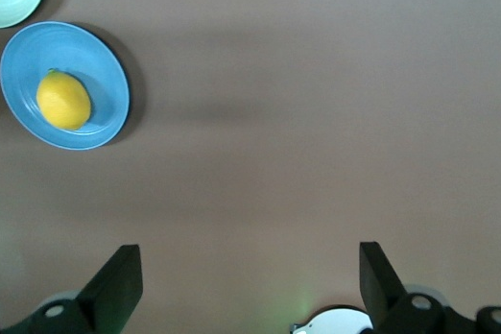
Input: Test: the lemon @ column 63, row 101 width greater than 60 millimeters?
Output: yes
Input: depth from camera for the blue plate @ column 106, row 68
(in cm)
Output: approximately 54.3 centimeters
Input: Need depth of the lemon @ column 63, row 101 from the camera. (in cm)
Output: approximately 51.7 centimeters
